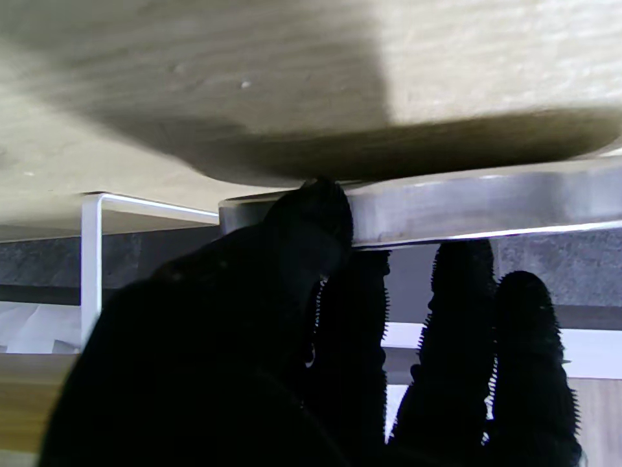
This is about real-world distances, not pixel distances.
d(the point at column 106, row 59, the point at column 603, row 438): 48.3 cm.
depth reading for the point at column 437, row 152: 14.8 cm.
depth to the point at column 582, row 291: 35.2 cm.
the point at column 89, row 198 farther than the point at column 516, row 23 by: 14.4 cm.
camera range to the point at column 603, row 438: 34.1 cm.
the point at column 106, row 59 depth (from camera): 7.3 cm.
